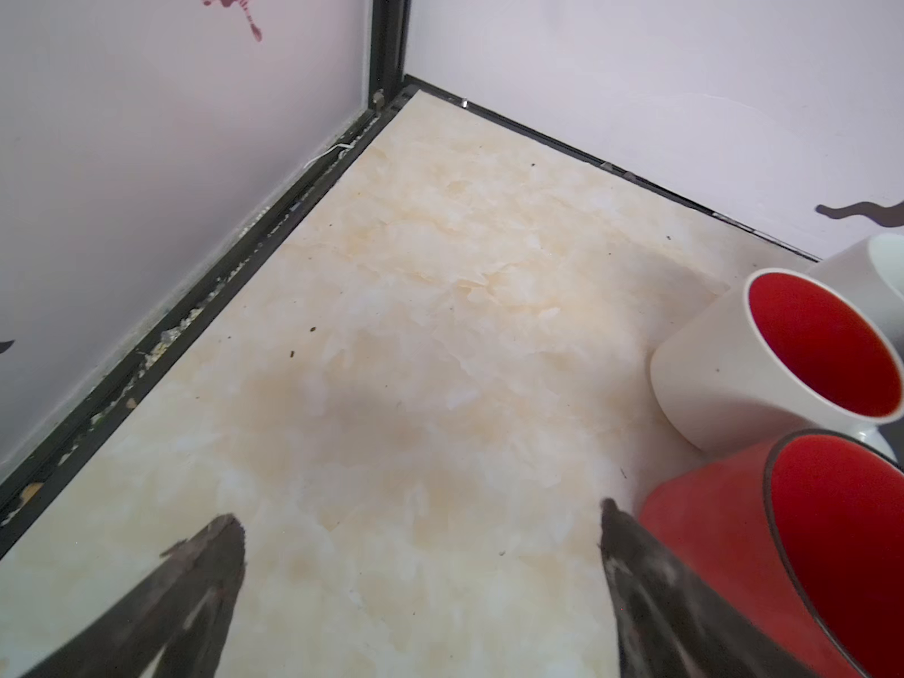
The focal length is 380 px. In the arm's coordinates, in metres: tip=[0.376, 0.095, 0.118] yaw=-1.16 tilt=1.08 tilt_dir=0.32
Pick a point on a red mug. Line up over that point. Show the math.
Red mug: at (805, 528)
Spot straight below the gripper: (382, 571)
Gap right in the image ~ 0.206 m
Gap up in the image ~ 0.016 m
Image right, in the arm's axes = (cos(yaw), sin(yaw)) = (cos(-1.16), sin(-1.16)) = (0.399, -0.917)
Image up, in the arm's axes = (-sin(yaw), cos(yaw)) = (0.917, 0.399)
Move = gap right * image right + gap up * image up = 0.206 * (0.399, -0.917) + 0.016 * (0.917, 0.399) = (0.097, -0.183) m
Goal = tip + move = (0.376, 0.095) + (0.097, -0.183) = (0.473, -0.088) m
Length of the move = sqrt(0.097**2 + (-0.183)**2) = 0.207 m
Already lined up (within 0.02 m)? 0.207 >= 0.02, so no
